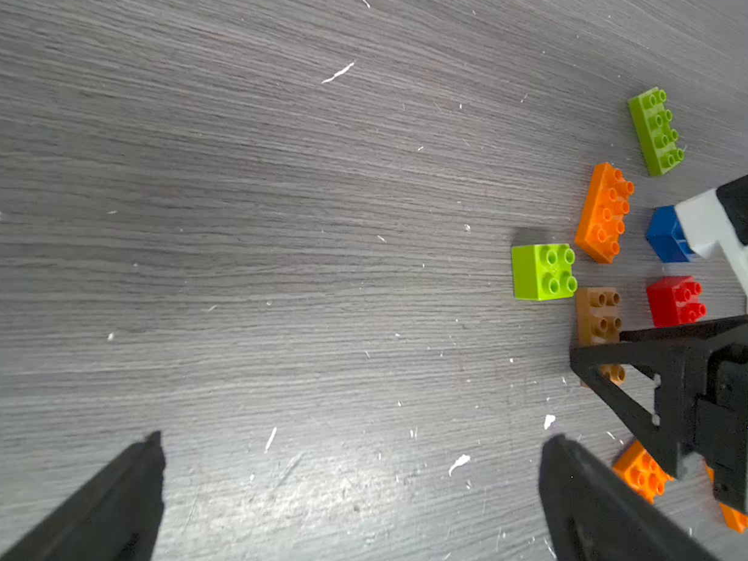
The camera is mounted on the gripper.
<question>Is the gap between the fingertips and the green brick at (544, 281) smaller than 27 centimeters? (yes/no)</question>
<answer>yes</answer>
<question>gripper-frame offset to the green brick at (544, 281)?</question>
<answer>right by 12.1 centimeters, down by 4.6 centimeters, forward by 14.6 centimeters</answer>
